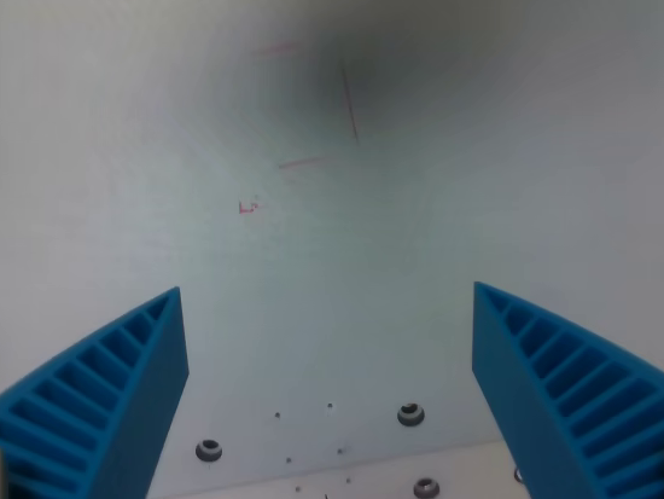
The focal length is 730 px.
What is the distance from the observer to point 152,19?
0.401 m

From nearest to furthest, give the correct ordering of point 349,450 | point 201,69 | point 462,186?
point 201,69, point 462,186, point 349,450

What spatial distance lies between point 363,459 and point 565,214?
21.0 cm

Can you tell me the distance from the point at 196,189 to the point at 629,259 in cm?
26.9

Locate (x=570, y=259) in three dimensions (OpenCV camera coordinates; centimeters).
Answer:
(14.7, 0.6, 45.4)

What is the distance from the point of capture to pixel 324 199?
0.438 meters

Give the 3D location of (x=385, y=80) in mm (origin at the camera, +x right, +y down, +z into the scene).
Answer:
(30, -96, 415)

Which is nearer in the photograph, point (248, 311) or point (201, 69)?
point (201, 69)

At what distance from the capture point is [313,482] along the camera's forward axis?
1.649 feet

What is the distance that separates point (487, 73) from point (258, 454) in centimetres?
28.7

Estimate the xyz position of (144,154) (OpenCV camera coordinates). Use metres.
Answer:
(-0.110, -0.056, 0.427)

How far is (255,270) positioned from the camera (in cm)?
45.2

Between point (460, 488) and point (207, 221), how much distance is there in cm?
25.2

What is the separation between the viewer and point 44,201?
1.431 ft

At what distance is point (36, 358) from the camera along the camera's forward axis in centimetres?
47.2

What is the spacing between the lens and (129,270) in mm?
452

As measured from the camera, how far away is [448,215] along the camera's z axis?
0.443 m

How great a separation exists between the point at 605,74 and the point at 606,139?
0.123 feet

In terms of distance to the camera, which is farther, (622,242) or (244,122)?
(622,242)

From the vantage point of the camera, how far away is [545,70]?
41.6 centimetres

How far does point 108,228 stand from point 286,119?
0.421ft

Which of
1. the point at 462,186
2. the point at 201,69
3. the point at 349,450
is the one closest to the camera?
the point at 201,69

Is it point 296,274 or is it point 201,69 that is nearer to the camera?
point 201,69
